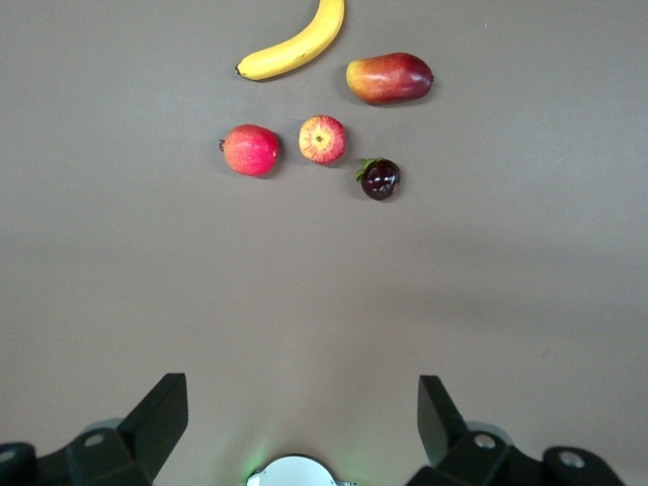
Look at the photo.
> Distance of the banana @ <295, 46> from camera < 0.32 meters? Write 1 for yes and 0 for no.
0
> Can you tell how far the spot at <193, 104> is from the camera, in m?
0.618 meters
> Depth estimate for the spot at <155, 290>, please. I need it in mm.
685 millimeters
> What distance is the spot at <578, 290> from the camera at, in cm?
63.0 centimeters
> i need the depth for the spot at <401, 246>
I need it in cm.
63.8 centimeters
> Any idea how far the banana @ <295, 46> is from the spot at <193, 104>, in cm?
18.6 centimeters
